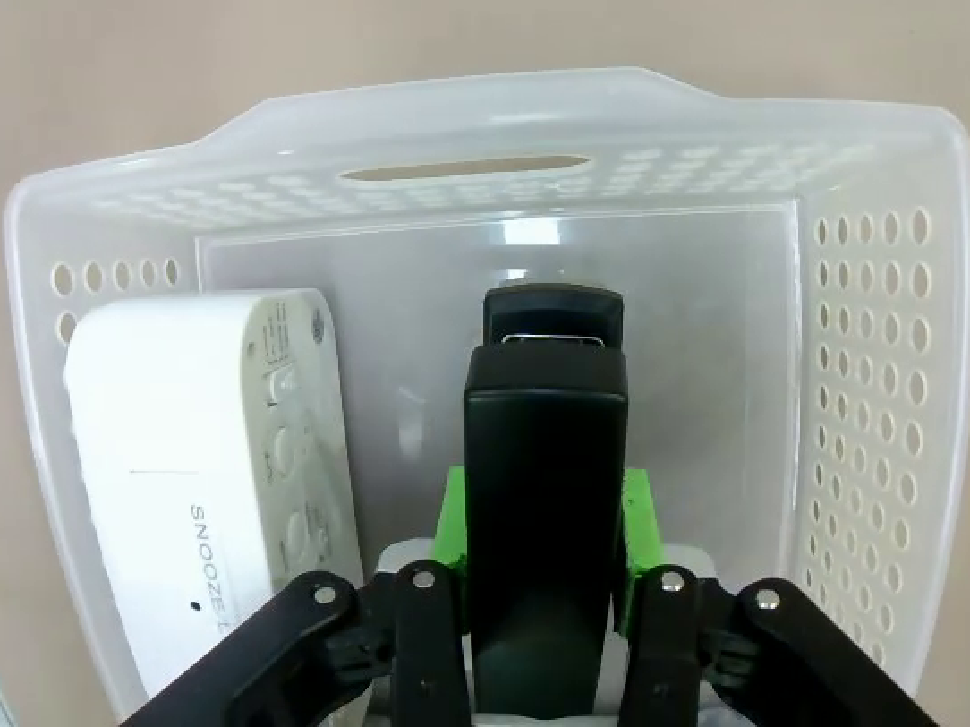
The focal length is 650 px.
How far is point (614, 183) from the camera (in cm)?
16.5
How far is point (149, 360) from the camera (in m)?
0.131
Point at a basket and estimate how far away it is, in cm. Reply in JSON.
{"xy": [473, 119], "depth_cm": 12.0}
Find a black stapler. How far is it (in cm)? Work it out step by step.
Position in the image: (543, 407)
Edges: (466, 500), (621, 500)
Apparent size = 621 − 466 = 155 px
True size ≈ 2.7 cm
Distance from the camera = focal length × true size ÷ apparent size = 650 × 2.7 ÷ 155 = 11.3 cm
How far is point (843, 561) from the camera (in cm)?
15.9
